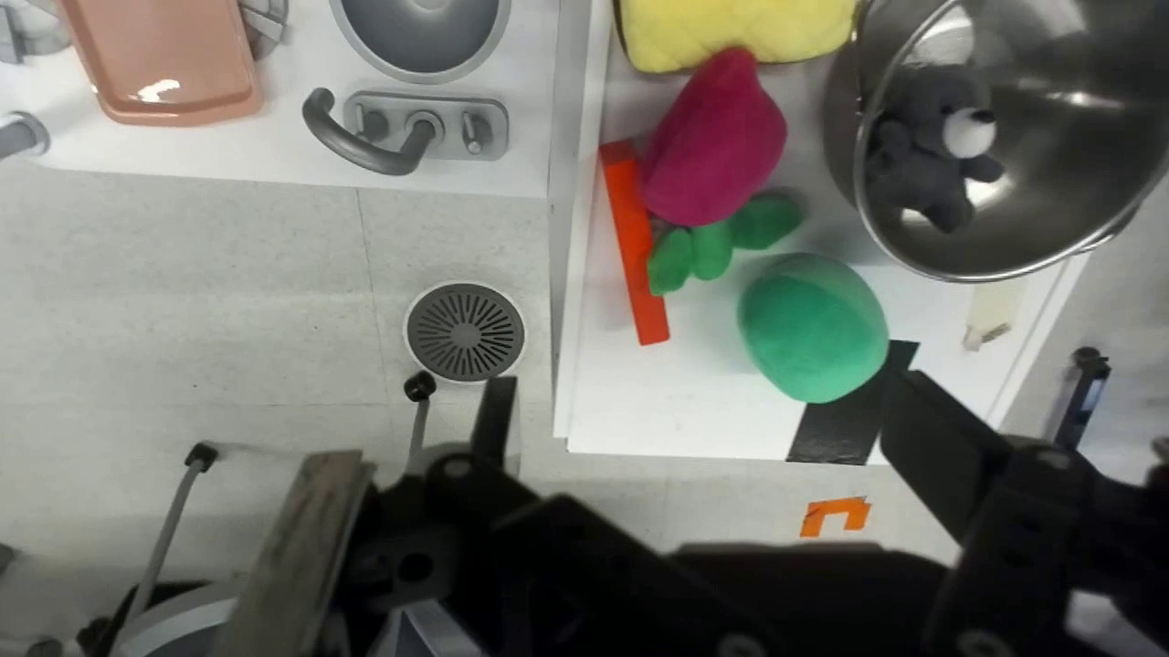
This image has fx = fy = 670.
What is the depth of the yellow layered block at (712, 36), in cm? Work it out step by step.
Actual span ≈ 8.0 cm
Edges: (618, 36), (849, 36)
Span in pixels = 849 - 618 = 231 px
Distance from the camera = focal length * actual span / span in pixels = 670 * 8.0 / 231 = 23.2 cm
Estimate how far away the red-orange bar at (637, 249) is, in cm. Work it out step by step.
Actual span ≈ 9.3 cm
Edges: (616, 143), (657, 343)
Span in pixels = sqrt((657 - 616)^2 + (343 - 143)^2) = 204 px
Distance from the camera = focal length * actual span / span in pixels = 670 * 9.3 / 204 = 30.5 cm
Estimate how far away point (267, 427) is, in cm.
142.0
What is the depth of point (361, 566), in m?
0.097
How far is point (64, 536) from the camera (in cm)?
155.1
